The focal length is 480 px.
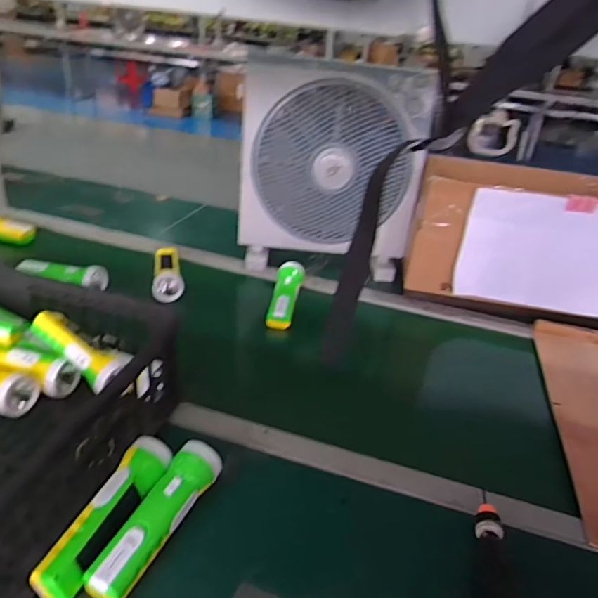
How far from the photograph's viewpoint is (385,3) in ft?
1.291

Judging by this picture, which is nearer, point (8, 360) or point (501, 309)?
point (8, 360)

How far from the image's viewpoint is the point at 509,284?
3.980ft

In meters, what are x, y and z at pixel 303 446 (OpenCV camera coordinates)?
(0.006, 0.192, 0.628)

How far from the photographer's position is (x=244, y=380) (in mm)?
1082

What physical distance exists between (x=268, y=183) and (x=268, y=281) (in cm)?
21.0

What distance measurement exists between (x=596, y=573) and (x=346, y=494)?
0.940 feet

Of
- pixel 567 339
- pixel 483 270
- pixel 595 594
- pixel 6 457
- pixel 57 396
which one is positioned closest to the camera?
pixel 595 594

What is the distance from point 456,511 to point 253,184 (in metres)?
0.719

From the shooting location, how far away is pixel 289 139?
972 millimetres

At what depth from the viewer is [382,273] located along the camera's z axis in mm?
1097

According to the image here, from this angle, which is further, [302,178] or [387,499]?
[302,178]

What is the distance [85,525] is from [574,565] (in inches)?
20.80

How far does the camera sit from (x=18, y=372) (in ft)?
2.091

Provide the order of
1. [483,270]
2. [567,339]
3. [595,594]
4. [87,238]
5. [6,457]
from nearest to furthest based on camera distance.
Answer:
[595,594] → [6,457] → [567,339] → [87,238] → [483,270]

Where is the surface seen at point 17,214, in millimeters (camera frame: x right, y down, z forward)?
(-694, -208, 1187)

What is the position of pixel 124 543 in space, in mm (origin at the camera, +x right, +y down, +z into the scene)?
(-170, 238, 471)

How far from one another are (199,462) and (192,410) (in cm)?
13.7

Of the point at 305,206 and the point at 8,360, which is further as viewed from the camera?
the point at 305,206

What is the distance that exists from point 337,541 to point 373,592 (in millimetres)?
60

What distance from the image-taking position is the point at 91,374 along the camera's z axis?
61.5 centimetres

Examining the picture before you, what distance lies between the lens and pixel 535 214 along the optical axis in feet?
3.409

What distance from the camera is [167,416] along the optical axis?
656 mm
